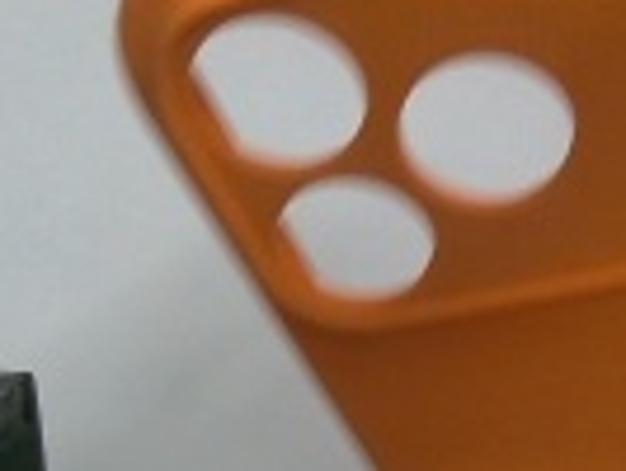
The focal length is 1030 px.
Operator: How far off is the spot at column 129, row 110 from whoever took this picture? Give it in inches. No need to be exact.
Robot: The depth is 13 inches.
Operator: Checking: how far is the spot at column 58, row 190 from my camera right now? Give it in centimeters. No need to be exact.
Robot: It's 30 centimeters away.
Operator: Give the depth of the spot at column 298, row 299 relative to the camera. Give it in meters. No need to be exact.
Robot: It's about 0.11 meters away.
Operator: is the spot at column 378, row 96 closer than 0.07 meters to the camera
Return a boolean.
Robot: False
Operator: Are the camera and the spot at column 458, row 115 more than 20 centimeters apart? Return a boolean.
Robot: True
